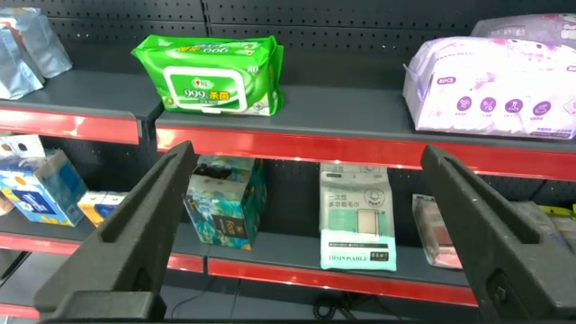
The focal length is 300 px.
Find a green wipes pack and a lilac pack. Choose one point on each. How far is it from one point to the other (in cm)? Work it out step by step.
Green wipes pack: pixel (214, 75), depth ≈ 39.7 cm
Lilac pack: pixel (489, 85), depth ≈ 36.8 cm
Gap across the image ≈ 35.2 cm
Depth gap = 39.7 - 36.8 = 2.9 cm
Distance = √(gap across the image² + depth gap²) = √(35.2² + 2.9²) = 35.3 cm
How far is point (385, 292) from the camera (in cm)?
69.2
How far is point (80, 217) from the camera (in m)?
0.774
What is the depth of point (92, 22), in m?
0.647
